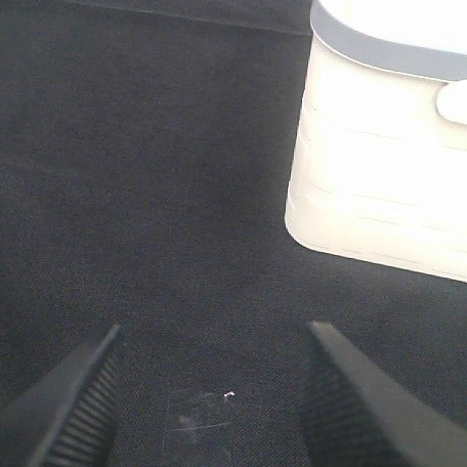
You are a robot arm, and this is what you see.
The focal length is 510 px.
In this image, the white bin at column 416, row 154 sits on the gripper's right.
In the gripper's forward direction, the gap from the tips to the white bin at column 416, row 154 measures 21.6 centimetres.
